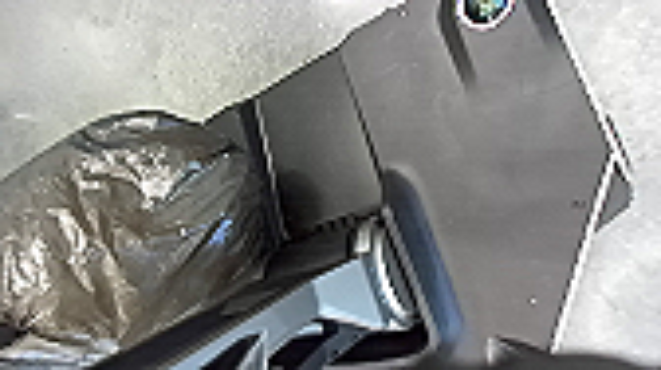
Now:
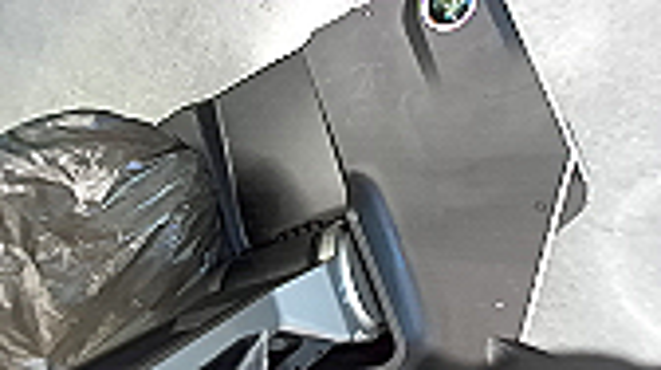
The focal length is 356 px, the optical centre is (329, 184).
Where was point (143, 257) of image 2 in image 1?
[202, 250]
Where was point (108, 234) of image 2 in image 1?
[172, 228]
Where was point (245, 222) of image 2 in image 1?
[285, 216]
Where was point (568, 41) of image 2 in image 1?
[655, 116]
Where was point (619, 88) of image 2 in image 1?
out of view
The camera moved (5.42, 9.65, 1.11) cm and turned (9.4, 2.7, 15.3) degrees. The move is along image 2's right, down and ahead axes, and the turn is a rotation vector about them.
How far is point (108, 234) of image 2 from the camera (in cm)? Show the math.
Same point in image 1: (172, 228)
Lens distortion: small
Corrected for the turn = (172, 228) rotated by (-9.4, -2.7, -15.3) degrees = (171, 336)
Parallax in y = 336 - 234 = 102 px
Pixels from centre = 336 - 184 = 152 px
Depth = (focal length * move down - pixels from centre * move ahead) / parallax = (356 * 9.65 - 152 * 1.11) / 102 = (3435.4 - 168.72) / 102 = 3266.68 / 102 = 32.0 cm
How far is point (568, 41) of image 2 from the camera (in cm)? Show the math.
Same point in image 1: (655, 116)
Lens distortion: small
Corrected for the turn = (655, 116) rotated by (-9.4, -2.7, -15.3) degrees = (596, 101)
Parallax in y = 101 - 41 = 60 px
Pixels from centre = 101 - 184 = -83 px
Depth = (focal length * move down - pixels from centre * move ahead) / parallax = (356 * 9.65 - (-83) * 1.11) / 60 = (3435.4 - (-92.13)) / 60 = 3527.53 / 60 = 58.8 cm
